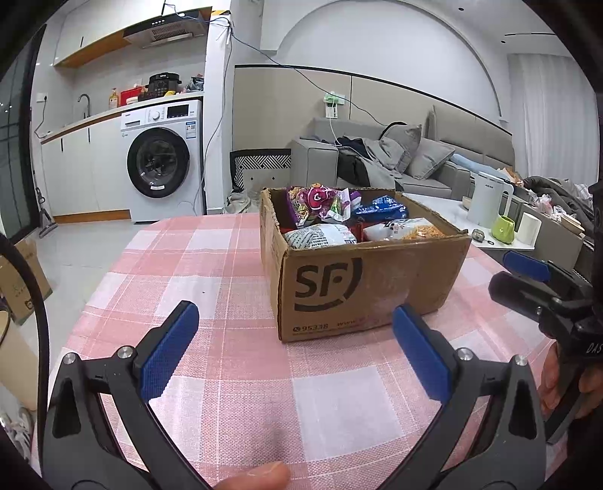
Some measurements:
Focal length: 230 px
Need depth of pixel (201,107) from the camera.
152.7 cm
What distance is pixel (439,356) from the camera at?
6.8 cm
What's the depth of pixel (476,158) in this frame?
266.6 cm
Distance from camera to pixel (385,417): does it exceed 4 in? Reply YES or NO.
YES
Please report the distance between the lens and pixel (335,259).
20.6 cm
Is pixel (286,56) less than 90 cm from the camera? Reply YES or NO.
NO
